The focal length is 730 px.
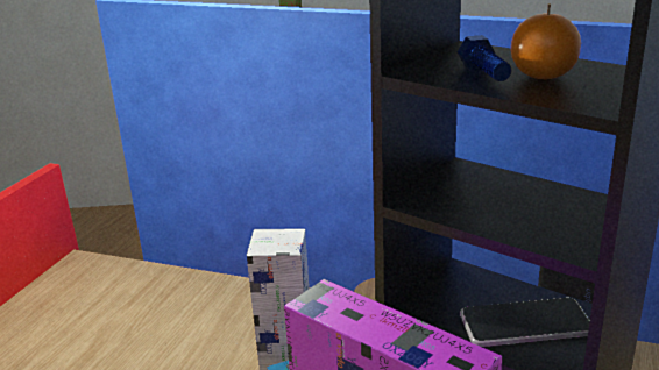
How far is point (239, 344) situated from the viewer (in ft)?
3.56

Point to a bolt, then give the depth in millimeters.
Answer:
(483, 57), 702 millimeters

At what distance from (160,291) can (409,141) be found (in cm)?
60.3

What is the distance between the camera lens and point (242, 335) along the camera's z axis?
1105mm

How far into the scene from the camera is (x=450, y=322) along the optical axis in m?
0.84

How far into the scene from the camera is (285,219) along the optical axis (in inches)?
56.69

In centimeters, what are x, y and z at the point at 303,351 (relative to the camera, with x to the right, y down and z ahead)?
(-2.4, 15.2, 66.1)

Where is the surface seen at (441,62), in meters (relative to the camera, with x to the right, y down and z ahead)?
(0.119, -0.130, 0.767)

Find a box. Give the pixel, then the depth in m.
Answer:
(275, 287), 0.965 m

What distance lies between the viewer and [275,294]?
3.183ft

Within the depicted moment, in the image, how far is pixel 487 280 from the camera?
3.011 feet

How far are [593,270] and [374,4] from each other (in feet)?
1.07

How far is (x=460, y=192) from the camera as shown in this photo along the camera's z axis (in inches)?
32.21

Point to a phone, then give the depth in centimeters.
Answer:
(525, 321), 82.4 centimeters

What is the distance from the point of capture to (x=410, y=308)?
0.87 m
